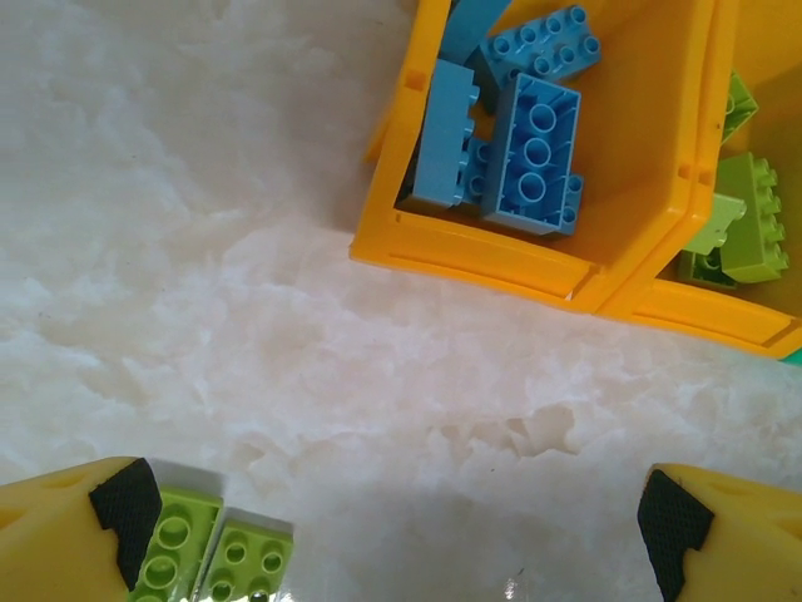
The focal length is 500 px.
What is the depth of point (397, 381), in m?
0.241
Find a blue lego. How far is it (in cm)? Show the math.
Location: (533, 193)
Endpoints: (525, 229), (551, 85)
Span in the image = √((551 - 525)² + (229 - 85)²) = 146 px
Actual span ≈ 6.5 cm
Depth = focal length · actual span / span in the image = 500 · 6.5 / 146 = 22.3 cm
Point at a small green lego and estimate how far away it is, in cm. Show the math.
Location: (753, 257)
Endpoints: (740, 155), (758, 281)
Span in the image = √((758 - 740)² + (281 - 155)²) = 127 px
Actual span ≈ 6.8 cm
Depth = focal length · actual span / span in the image = 500 · 6.8 / 127 = 26.8 cm
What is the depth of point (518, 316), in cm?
25.9
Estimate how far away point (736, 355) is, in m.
0.295
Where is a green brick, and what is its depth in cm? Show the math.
Location: (252, 554)
Endpoints: (213, 556), (281, 580)
Span in the image = √((281 - 213)² + (580 - 556)²) = 72 px
Actual span ≈ 3.2 cm
Depth = focal length · actual span / span in the image = 500 · 3.2 / 72 = 22.2 cm
